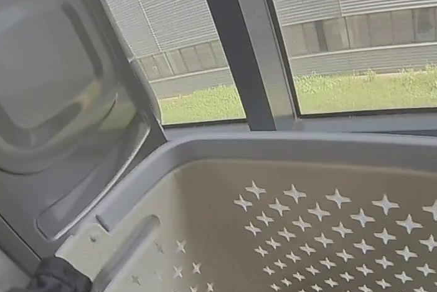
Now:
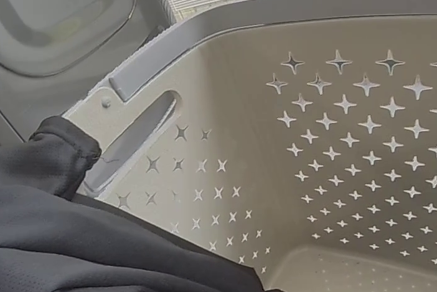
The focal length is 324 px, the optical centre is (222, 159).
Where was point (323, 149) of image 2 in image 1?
[285, 253]
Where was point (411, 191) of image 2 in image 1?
[364, 288]
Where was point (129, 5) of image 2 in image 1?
[112, 91]
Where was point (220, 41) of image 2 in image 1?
[192, 168]
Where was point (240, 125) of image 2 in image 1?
[212, 232]
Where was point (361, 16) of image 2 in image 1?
[313, 162]
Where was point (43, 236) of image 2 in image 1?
out of view
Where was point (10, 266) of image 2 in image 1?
out of view
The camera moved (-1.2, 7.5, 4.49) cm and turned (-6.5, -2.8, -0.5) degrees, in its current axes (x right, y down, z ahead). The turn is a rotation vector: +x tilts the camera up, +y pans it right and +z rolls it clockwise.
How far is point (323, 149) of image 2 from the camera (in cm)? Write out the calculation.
In image 1: (285, 253)
Lens distortion: small
Corrected for the turn = (285, 253) rotated by (6.5, 2.8, 0.5) degrees = (299, 216)
Parallax in y = 216 - 149 = 67 px
Pixels from centre = 216 - 159 = 57 px
Depth = (focal length · move down - pixels from centre · move ahead) / parallax = (324 · 7.5 - 57 · 4.49) / 67 = (2430 - 255.93) / 67 = 2174.07 / 67 = 32.4 cm
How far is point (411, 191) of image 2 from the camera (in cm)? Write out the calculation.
In image 1: (364, 288)
Lens distortion: too large to triangulate
Depth by eye ≈ 28.9 cm
